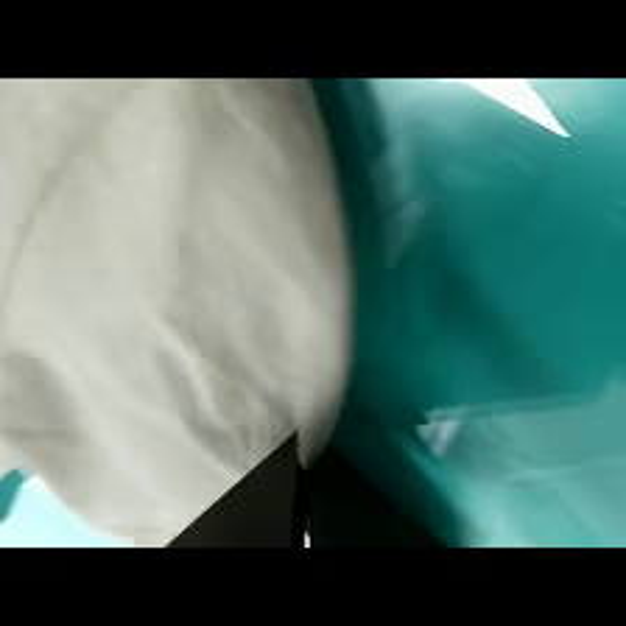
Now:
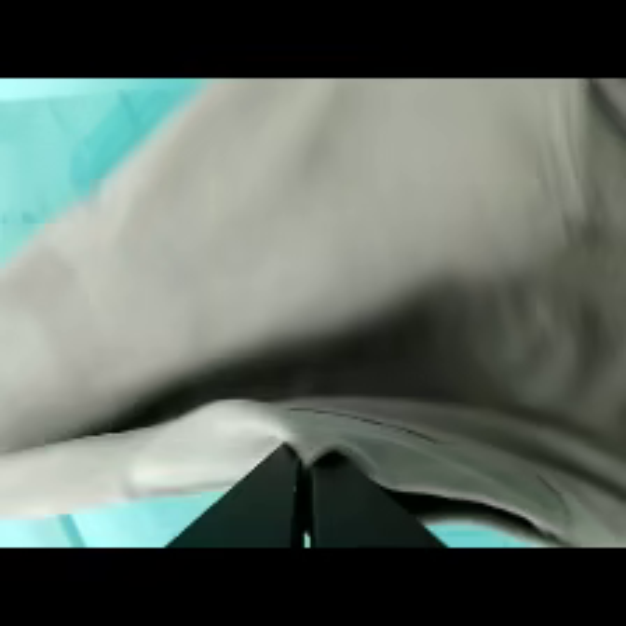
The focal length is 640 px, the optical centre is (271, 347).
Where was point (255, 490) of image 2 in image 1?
on the gripper
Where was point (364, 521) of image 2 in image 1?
on the gripper
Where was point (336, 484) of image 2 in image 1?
on the gripper
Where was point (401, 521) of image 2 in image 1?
on the gripper
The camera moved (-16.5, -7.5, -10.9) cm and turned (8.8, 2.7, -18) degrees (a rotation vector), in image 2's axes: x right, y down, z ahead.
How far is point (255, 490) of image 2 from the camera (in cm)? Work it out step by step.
Same point in image 1: it moves with the camera, so can't triangulate
Estimated depth ≈ 15.3 cm
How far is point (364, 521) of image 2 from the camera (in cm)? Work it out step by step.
Same point in image 1: it moves with the camera, so can't triangulate
Estimated depth ≈ 13.6 cm
